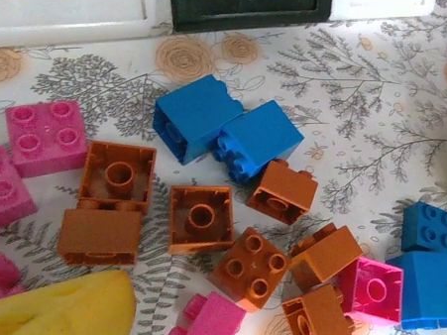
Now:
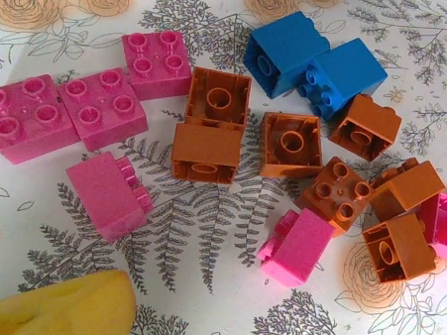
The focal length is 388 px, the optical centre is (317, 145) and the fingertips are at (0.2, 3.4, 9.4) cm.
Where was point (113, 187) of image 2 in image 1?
out of view
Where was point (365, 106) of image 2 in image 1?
[279, 173]
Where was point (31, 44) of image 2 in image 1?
out of view
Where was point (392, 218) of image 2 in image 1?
[309, 290]
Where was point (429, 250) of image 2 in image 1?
[347, 321]
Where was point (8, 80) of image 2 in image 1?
out of view
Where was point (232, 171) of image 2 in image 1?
[132, 256]
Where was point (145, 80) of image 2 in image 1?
[31, 158]
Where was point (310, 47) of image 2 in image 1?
[221, 112]
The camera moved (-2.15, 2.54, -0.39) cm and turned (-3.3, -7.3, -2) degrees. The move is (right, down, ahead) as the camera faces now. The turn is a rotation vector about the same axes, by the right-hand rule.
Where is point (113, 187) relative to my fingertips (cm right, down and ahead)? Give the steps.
Match in image 1: out of view, so can't triangulate
Depth: about 16.7 cm
Right of the camera = (x - centre x) * depth / focal length = (113 - 317) * 16.7 / 388 = -8.8 cm
Down from the camera = (y - centre y) * depth / focal length = (187 - 145) * 16.7 / 388 = 1.8 cm
Offset = (right, down, depth) - fingertips = (-8.8, 1.8, 16.7) - (0.2, 3.4, 9.4) = (-9.0, -1.6, 7.3) cm
Would the fingertips close on that exact spot? no
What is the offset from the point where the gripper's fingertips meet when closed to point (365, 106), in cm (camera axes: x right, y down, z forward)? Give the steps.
Match in image 1: (279, 173)
Lens distortion: small
Without the rotation = (279, 173) rotated by (3.3, 7.3, 2) degrees = (328, 150)
Parallax in y = 150 - 106 = 44 px
Pixels from centre = 150 - 145 = 5 px
Depth = (focal length * move down - pixels from centre * move ahead) / parallax = (388 * 2.54 - 5 * (-0.39)) / 44 = (985.52 - (-1.95)) / 44 = 987.47 / 44 = 22.4 cm
Right of the camera = (x - centre x) * depth / focal length = (365 - 317) * 22.4 / 388 = 2.8 cm
Down from the camera = (y - centre y) * depth / focal length = (106 - 145) * 22.4 / 388 = -2.3 cm
Offset = (right, down, depth) - fingertips = (2.8, -2.3, 22.4) - (0.2, 3.4, 9.4) = (2.6, -5.7, 13.0) cm
Would the fingertips close on that exact spot? no
